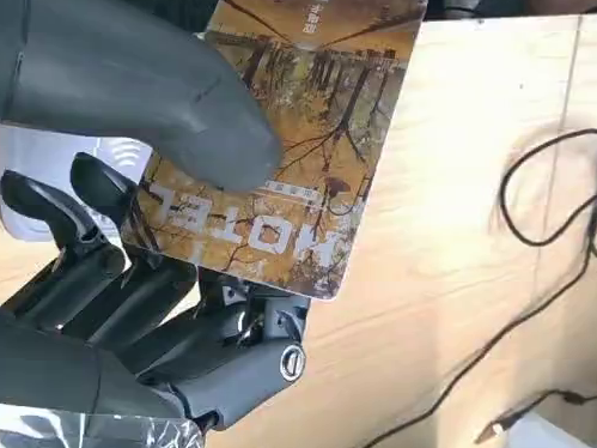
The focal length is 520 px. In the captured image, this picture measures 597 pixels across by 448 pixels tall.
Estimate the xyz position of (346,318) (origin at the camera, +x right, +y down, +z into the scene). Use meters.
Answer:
(0.035, 0.070, 0.383)

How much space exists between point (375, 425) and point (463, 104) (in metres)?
0.28

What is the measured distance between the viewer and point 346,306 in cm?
37.9

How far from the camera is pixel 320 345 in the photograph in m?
0.38

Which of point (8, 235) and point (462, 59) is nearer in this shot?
point (8, 235)

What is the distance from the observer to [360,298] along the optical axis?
0.39 m

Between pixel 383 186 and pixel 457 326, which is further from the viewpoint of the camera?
pixel 457 326

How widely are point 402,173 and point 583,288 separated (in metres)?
0.34

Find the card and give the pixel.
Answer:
[290, 135]

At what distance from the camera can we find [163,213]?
4.95 inches

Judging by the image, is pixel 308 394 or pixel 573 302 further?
pixel 573 302

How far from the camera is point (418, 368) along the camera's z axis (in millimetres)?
456

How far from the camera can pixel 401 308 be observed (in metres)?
0.42

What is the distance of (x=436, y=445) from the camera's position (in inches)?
20.30

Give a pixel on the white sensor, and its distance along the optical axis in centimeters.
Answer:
(43,153), 21.5 centimeters

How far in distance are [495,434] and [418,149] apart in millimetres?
373

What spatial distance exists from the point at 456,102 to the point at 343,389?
231mm

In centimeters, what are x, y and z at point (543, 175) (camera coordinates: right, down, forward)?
(21.3, -4.2, 46.7)

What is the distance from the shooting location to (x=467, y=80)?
375mm
